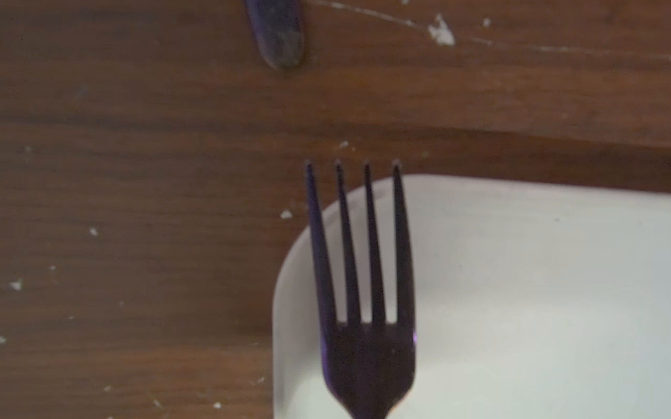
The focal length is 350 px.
- How far is the dark purple fork seen at x=370, y=360 from me, looking through this camera?
- 85 mm
- Give me the range from the camera to the spot at pixel x=338, y=295.
- 94 mm
- how far away is the spot at pixel x=531, y=403 from the camera in this shot
- 114 mm
